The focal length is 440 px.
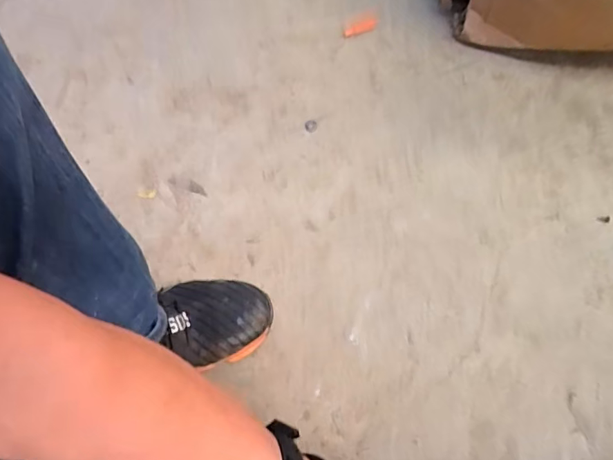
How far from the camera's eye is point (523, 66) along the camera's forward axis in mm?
641

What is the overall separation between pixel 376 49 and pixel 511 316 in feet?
1.320

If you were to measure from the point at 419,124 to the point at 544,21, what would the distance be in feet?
0.622

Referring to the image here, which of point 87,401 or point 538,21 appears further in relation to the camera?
point 538,21

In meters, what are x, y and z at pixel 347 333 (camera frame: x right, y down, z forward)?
(0.050, 0.124, 0.537)

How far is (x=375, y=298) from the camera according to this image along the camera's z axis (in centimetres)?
54.7

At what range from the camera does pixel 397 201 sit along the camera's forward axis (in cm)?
57.3

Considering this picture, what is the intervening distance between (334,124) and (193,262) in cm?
26.6

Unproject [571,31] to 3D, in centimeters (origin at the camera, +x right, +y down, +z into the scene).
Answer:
(33.7, -25.3, 57.4)

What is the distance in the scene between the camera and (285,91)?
62.5 centimetres

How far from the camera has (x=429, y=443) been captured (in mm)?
498

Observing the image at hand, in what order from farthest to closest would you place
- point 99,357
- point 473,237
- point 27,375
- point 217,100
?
1. point 217,100
2. point 473,237
3. point 99,357
4. point 27,375

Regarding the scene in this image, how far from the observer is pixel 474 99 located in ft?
2.027

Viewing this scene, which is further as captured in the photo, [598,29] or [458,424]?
[598,29]

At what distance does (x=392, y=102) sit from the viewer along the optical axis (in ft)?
2.009

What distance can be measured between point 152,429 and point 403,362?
1.180 ft

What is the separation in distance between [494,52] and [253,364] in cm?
54.1

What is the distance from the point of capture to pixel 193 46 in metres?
0.674

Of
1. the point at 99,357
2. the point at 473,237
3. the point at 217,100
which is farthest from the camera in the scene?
the point at 217,100

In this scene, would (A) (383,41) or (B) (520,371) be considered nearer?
(B) (520,371)

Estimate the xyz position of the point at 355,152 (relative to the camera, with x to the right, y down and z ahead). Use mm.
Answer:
(65, -103, 590)

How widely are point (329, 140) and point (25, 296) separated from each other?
1.506 ft

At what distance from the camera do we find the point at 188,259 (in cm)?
56.5
